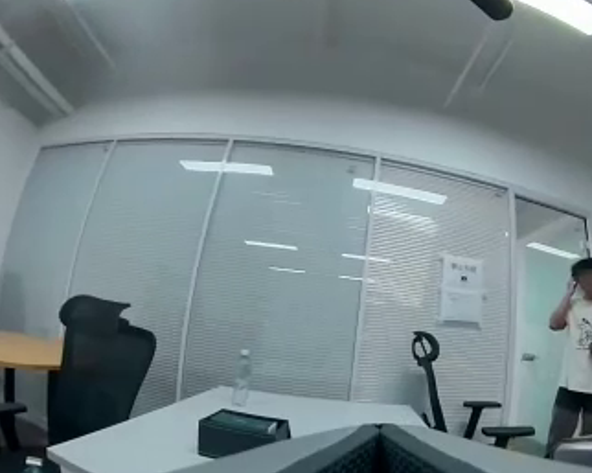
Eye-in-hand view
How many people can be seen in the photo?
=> There is one person in view.
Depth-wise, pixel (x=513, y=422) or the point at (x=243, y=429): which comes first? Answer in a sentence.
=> Between pixel (x=513, y=422) and the point at (x=243, y=429), the one closer to the camera is the point at (x=243, y=429).
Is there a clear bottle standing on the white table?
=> Yes, there is.
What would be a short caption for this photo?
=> Office room with glass partition walls
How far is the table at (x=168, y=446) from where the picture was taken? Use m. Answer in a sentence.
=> The depth of the table at (x=168, y=446) is 0.60 m.
